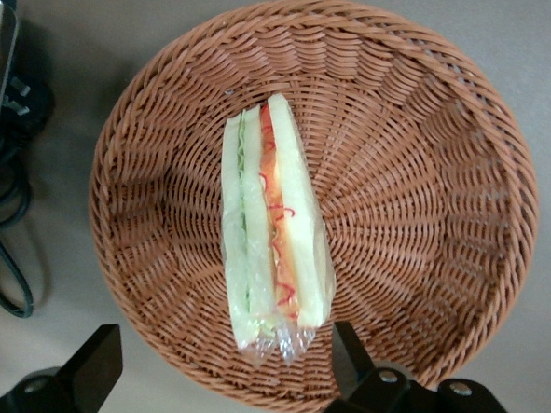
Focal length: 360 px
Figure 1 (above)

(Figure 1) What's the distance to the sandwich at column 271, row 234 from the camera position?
~18.7 cm.
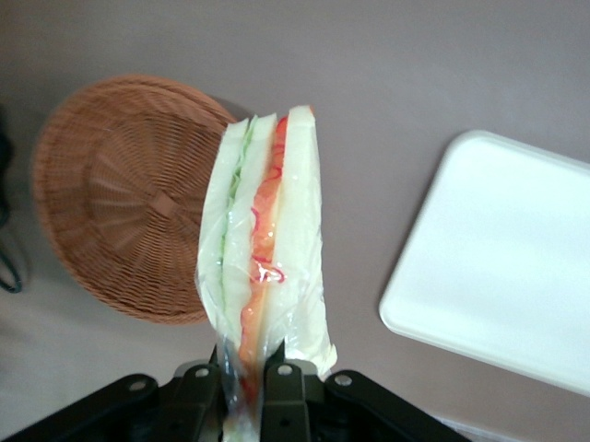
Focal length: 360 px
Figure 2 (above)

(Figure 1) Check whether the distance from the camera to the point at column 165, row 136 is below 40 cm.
Yep.
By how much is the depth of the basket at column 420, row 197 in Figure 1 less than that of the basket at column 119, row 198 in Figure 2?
19.2 cm.
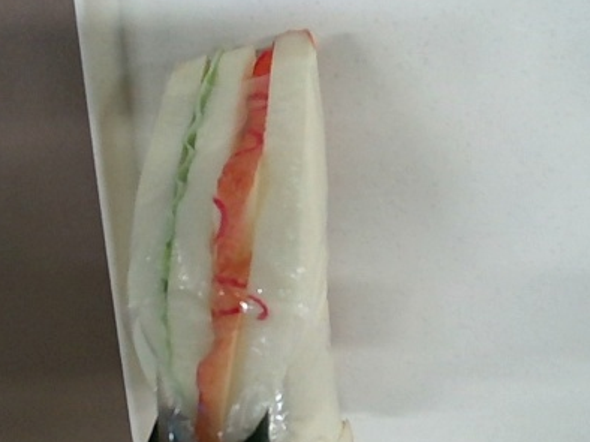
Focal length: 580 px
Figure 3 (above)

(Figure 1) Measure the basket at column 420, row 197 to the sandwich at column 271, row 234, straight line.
~12.9 cm.
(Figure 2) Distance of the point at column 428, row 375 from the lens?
~49.9 cm.
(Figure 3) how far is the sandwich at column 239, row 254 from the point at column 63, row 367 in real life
~16.5 cm.
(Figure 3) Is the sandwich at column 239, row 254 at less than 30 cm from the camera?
Yep.
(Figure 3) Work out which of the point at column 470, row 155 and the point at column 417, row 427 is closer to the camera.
The point at column 470, row 155.
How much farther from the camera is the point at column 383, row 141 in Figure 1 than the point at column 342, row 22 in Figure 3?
6.0 cm.
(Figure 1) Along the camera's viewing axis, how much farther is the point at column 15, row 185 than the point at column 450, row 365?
~5.3 cm.
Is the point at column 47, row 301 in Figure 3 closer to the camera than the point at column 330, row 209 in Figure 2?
Yep.
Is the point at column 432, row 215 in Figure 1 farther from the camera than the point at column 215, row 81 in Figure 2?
Nope.
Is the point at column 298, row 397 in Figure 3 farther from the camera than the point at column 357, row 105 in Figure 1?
Nope.
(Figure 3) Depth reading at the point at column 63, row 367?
~25.8 cm.
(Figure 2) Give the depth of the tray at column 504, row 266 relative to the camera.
~43.5 cm.
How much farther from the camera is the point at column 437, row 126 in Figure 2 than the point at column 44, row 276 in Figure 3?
15.5 cm.
